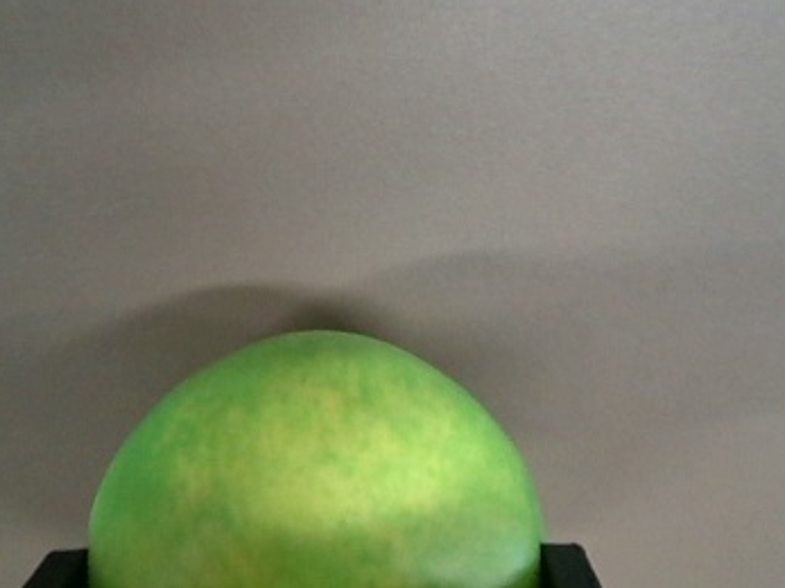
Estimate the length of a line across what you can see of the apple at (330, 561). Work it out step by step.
True span: about 7.3 cm
Opposite edges: (89, 561), (537, 561)
Apparent span = 537 - 89 = 448 px
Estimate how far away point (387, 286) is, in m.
0.191
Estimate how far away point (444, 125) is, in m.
0.177
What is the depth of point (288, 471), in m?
0.134
